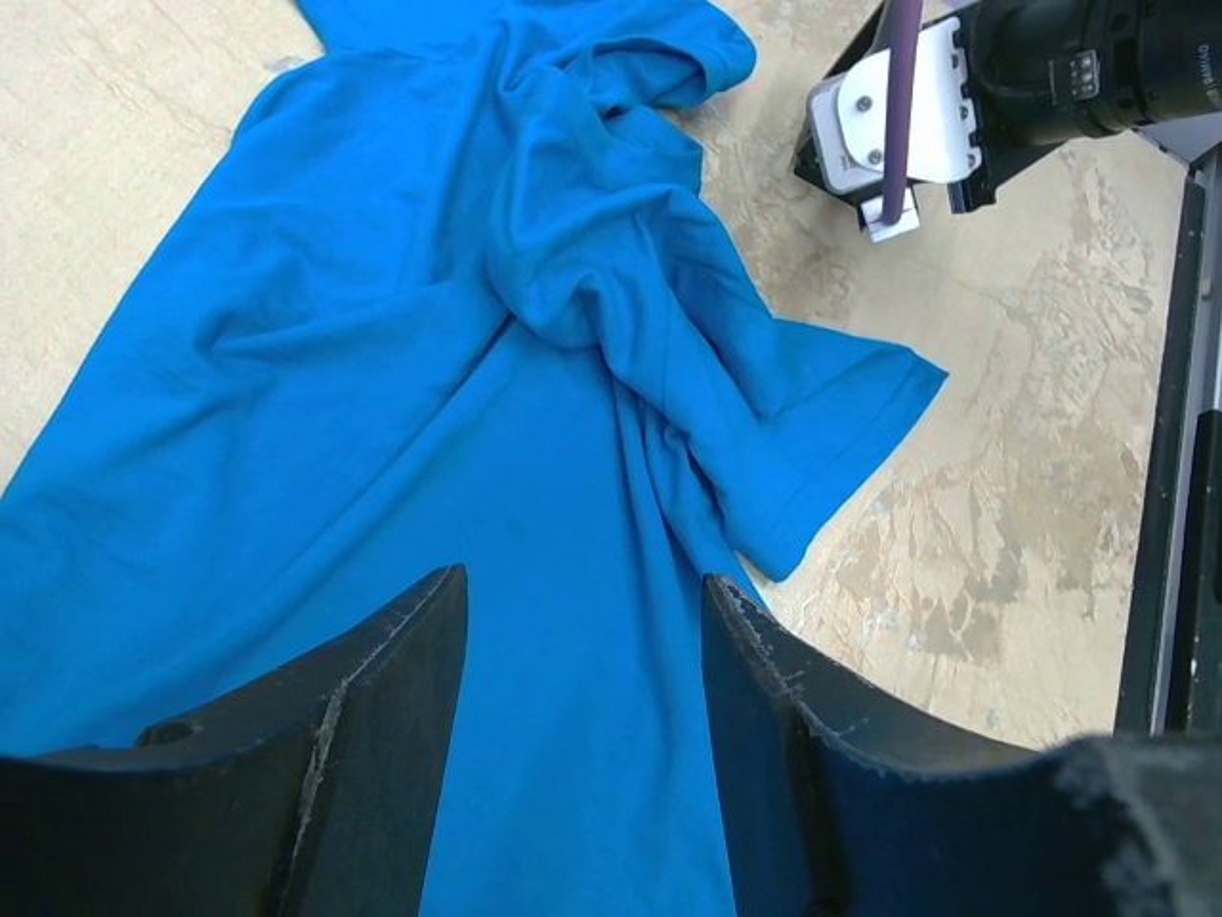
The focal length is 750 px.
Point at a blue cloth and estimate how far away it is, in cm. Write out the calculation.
Position in the image: (447, 323)
Opposite edges: (133, 288), (800, 553)
Size in the image = sqrt((800 - 133)**2 + (553 - 288)**2) = 718 px
Actual size ~ 30.4 cm
Depth = focal length * actual size / size in the image = 750 * 30.4 / 718 = 31.8 cm
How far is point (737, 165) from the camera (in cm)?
42.1
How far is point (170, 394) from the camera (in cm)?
28.5
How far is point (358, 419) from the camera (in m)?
0.309
